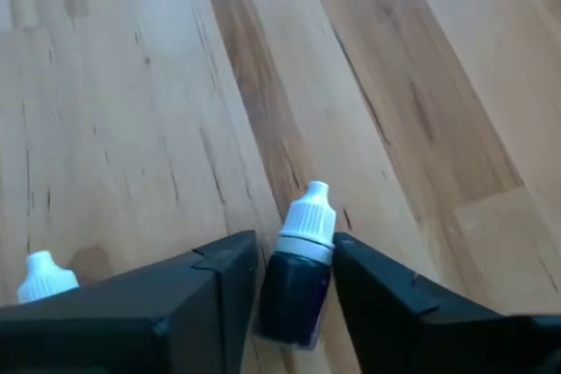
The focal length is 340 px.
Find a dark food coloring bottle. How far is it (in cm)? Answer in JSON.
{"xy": [298, 264], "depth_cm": 7.8}
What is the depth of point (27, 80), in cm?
10.1
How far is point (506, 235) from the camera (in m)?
0.097
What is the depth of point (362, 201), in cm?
9.7
